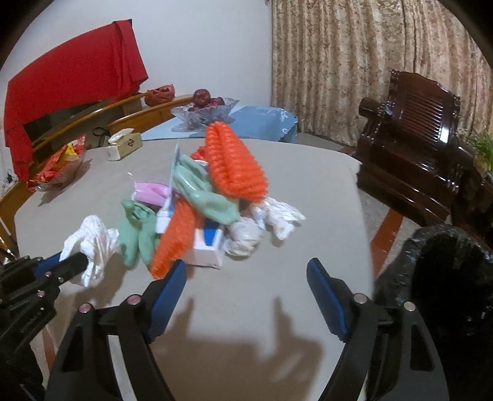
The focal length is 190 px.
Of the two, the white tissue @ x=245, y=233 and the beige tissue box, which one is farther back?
The beige tissue box
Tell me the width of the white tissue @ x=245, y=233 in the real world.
3.6 centimeters
